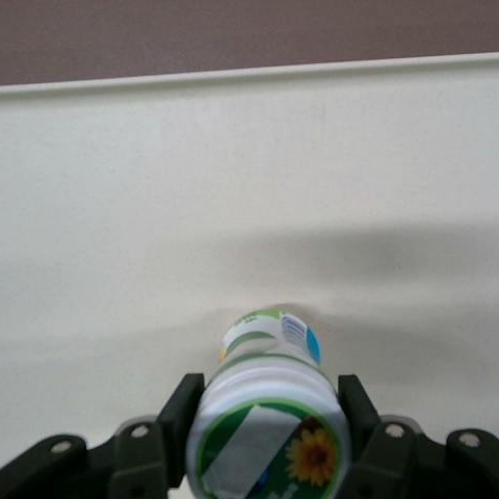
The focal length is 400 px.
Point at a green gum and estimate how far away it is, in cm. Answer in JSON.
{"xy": [264, 426], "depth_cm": 12.4}
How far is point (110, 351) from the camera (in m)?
0.231
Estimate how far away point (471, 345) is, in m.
0.234
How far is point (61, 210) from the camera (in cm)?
21.6
